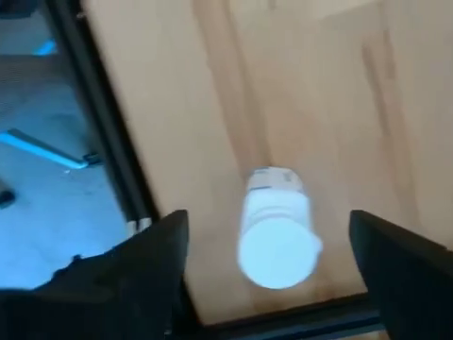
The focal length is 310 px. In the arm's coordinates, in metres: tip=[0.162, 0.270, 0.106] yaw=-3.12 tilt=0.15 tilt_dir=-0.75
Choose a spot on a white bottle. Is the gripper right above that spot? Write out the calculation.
White bottle: pixel (279, 242)
Spot straight below the gripper: (278, 152)
Error right in the image ~ 0.002 m
Error up in the image ~ -0.026 m
Image right, in the arm's axes = (cos(yaw), sin(yaw)) = (cos(-3.12), sin(-3.12)) = (-1.000, -0.022)
Image up, in the arm's axes = (-sin(yaw), cos(yaw)) = (0.022, -1.000)
Move = error right * image right + error up * image up = 0.002 * (-1.000, -0.022) + (-0.026) * (0.022, -1.000) = (-0.003, 0.026) m
Target = tip + move = (0.162, 0.270) + (-0.003, 0.026) = (0.159, 0.296) m
Length of the move = sqrt((-0.003)**2 + 0.026**2) = 0.026 m
Lined up (within 0.02 m)? 0.026 >= 0.02, so no
